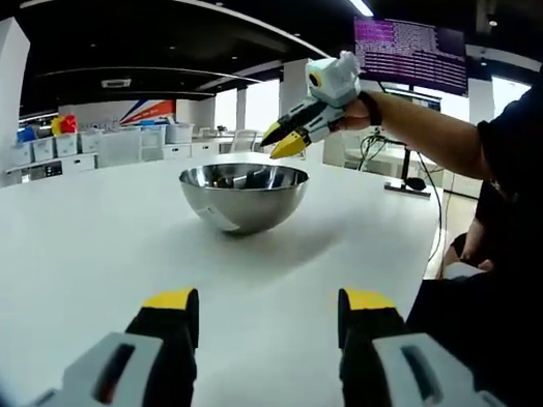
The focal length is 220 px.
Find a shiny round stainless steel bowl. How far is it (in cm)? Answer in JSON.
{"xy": [243, 198], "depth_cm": 25.4}
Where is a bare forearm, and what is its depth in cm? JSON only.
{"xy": [447, 140], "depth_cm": 25.9}
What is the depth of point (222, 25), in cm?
282.7
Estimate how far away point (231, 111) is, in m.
5.925
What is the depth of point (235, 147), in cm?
285.3
